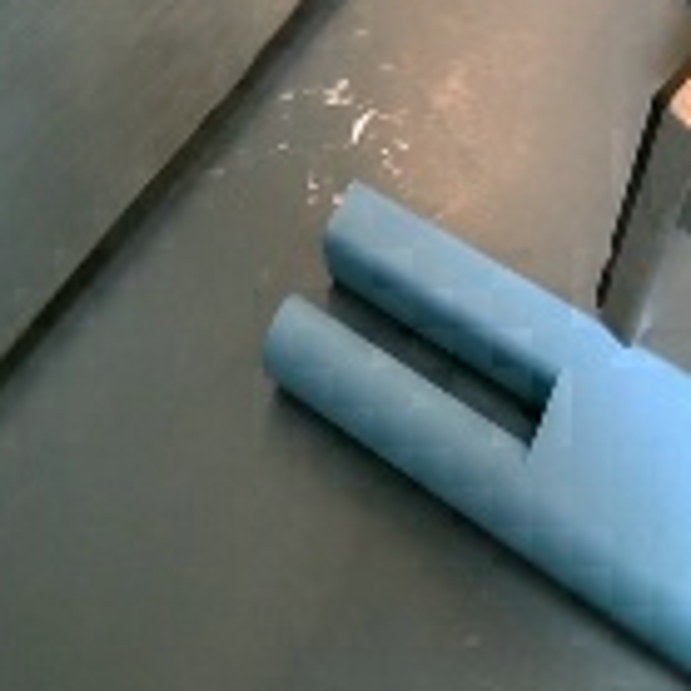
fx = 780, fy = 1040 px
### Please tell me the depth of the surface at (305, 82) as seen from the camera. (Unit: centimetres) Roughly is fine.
28 centimetres

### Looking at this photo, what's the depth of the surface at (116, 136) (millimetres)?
250 millimetres

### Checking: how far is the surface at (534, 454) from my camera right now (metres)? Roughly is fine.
0.20 metres

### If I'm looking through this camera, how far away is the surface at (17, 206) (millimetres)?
236 millimetres

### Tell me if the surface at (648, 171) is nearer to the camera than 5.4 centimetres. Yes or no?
No

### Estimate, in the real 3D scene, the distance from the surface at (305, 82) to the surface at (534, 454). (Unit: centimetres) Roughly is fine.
14 centimetres

